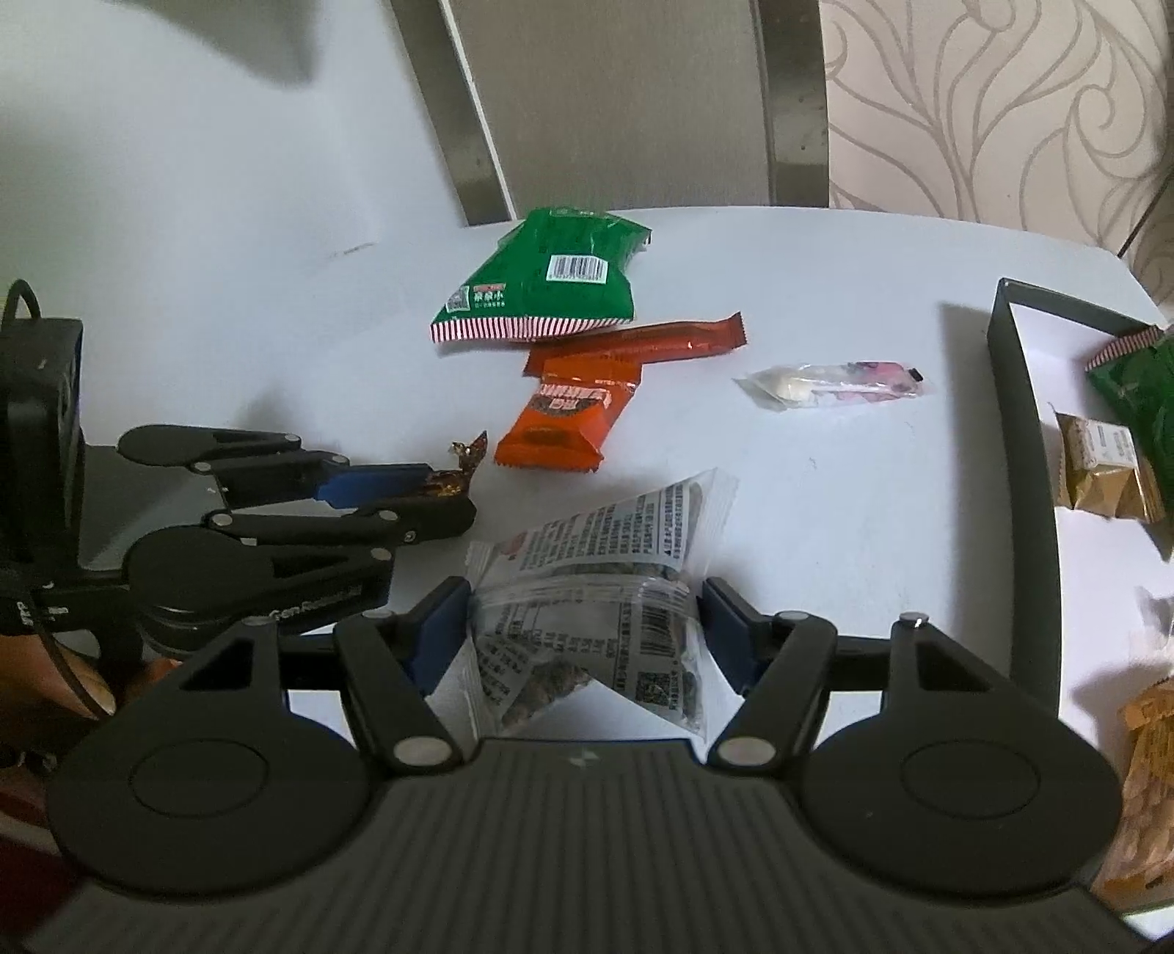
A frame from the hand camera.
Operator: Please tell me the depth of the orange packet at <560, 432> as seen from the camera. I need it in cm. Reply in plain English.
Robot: The orange packet at <560, 432> appears at a camera distance of 24.1 cm.
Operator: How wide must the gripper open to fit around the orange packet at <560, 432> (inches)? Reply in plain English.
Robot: The orange packet at <560, 432> has a width of 1.6 in.
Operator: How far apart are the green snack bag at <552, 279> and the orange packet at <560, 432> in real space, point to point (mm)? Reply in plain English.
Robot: The distance from the green snack bag at <552, 279> to the orange packet at <560, 432> is 89 mm.
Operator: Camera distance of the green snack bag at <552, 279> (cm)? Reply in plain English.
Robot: In camera coordinates, the green snack bag at <552, 279> has a depth of 27.6 cm.
